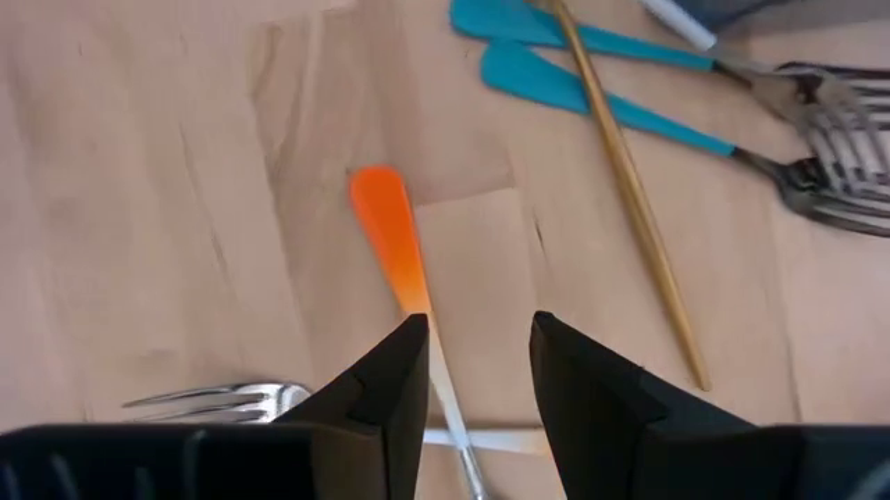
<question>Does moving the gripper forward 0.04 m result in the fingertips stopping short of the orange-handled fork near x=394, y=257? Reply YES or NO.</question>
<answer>YES.</answer>
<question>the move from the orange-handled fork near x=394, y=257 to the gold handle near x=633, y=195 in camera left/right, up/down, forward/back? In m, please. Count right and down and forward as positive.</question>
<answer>[+0.090, -0.023, -0.003]</answer>
